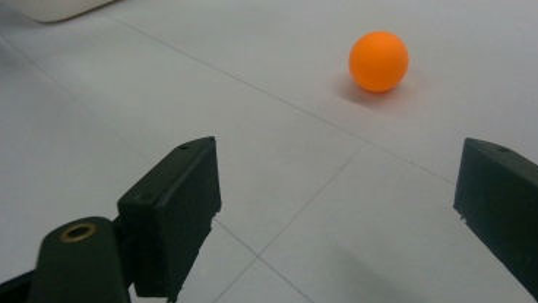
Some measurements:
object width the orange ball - 3.7 cm.
